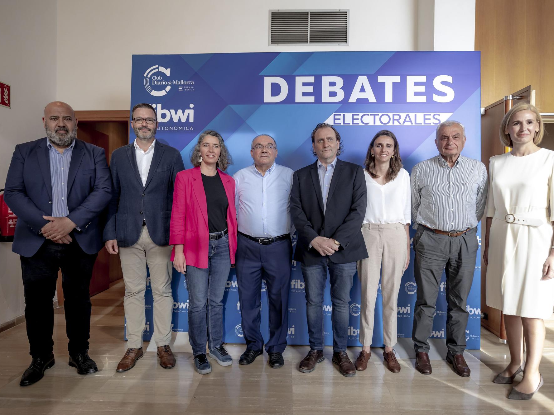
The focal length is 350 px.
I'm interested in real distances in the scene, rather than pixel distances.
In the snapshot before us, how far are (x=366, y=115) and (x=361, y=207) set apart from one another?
1.05 meters

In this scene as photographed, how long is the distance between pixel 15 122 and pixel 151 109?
1959 millimetres

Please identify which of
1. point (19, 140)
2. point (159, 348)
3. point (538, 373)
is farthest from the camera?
point (19, 140)

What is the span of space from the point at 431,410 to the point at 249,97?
2.85m

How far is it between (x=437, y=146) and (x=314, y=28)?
230cm

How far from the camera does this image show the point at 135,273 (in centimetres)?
284

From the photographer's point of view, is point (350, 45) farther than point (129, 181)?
Yes

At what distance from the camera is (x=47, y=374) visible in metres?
2.65

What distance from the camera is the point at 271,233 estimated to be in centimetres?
280

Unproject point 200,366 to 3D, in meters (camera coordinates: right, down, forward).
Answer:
(-0.59, 1.23, 2.71)

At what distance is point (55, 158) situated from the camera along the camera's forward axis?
8.52 feet

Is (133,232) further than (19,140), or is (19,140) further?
(19,140)

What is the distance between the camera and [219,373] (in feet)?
8.89

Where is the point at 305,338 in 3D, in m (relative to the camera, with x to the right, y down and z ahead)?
(0.26, 1.23, 3.27)

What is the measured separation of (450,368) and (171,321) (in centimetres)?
231

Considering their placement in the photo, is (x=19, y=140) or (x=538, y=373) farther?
(x=19, y=140)

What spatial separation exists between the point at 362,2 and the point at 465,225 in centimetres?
298

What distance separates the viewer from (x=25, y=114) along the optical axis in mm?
3833

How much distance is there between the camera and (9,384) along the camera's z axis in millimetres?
2524

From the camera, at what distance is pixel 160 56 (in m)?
3.33

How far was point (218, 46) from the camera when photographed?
4.19m

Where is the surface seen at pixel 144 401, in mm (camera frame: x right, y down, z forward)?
(-881, 1290, 2325)

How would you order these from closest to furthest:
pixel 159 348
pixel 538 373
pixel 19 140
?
pixel 538 373 < pixel 159 348 < pixel 19 140
